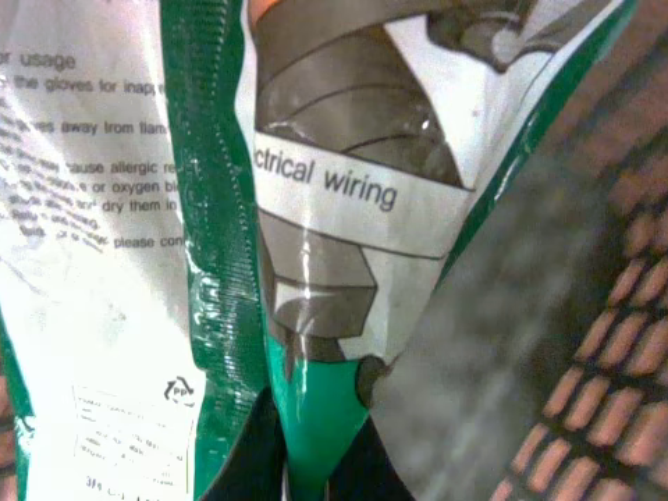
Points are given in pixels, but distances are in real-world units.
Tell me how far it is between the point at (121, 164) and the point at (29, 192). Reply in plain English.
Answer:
The real-world distance between the point at (121, 164) and the point at (29, 192) is approximately 29 millimeters.
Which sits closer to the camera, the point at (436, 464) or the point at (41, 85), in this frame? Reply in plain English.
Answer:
Between the point at (41, 85) and the point at (436, 464), the nearer to the camera turns out to be the point at (41, 85).
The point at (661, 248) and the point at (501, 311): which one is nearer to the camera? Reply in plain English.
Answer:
Looking at the point at (661, 248) and the point at (501, 311), the camera sits closer to the point at (661, 248).
